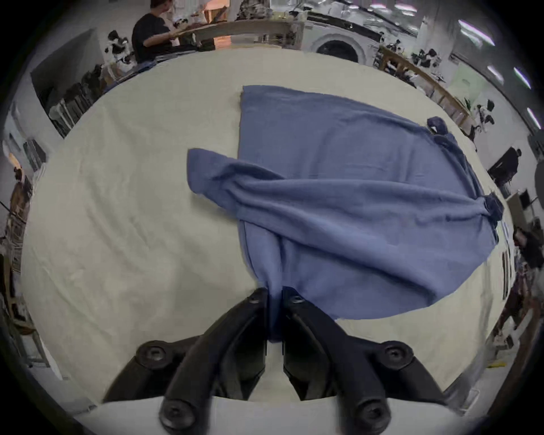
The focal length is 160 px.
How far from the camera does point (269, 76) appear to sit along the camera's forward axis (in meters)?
0.251

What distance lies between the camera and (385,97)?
282 mm

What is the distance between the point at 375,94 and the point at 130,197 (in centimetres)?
53.0

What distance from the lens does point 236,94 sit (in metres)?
0.209

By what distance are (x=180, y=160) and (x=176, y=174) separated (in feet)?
0.062

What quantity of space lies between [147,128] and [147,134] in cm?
1.9

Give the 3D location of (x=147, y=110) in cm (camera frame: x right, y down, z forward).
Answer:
(-22.8, -19.7, 19.2)

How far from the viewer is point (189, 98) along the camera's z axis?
20.4 cm

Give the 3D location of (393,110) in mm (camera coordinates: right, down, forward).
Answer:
(282, -249, 249)

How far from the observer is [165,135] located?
16.4 centimetres

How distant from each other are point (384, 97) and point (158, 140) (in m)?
0.516

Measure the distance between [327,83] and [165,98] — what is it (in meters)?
0.336

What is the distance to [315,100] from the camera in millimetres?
179

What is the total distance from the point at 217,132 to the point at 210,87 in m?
0.160

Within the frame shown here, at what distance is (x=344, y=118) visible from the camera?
0.562 ft

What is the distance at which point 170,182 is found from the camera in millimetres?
139

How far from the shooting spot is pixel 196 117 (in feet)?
0.591

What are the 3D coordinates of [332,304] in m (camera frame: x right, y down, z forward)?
(0.058, 0.083, 0.134)
